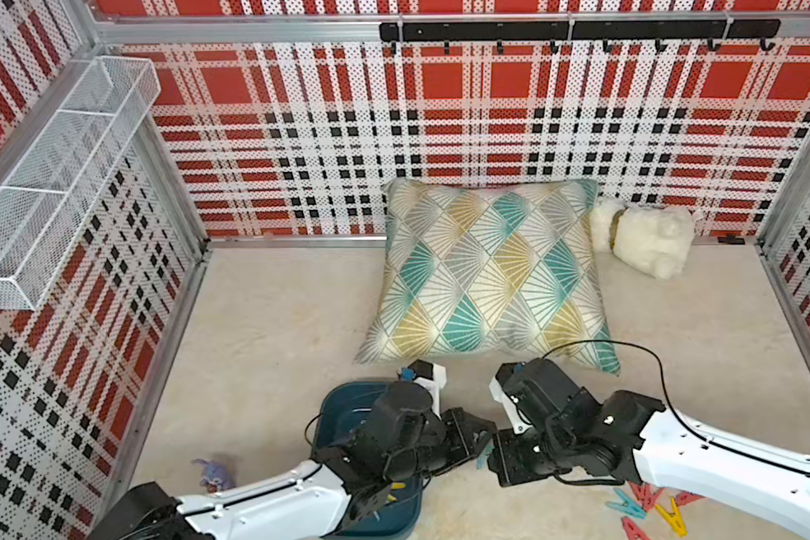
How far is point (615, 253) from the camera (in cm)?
116.9
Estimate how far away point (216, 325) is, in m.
1.108
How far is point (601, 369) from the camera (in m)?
0.939
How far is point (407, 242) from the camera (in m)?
1.065
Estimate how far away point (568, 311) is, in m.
0.941
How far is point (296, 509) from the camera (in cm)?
55.0
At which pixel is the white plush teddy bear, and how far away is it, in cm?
(644, 243), 112.5 cm
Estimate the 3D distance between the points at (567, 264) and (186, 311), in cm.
74.0
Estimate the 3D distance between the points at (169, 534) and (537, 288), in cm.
62.7
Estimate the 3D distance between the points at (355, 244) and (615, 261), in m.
0.551
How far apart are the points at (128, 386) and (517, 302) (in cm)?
68.2
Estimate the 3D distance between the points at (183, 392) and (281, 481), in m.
0.537
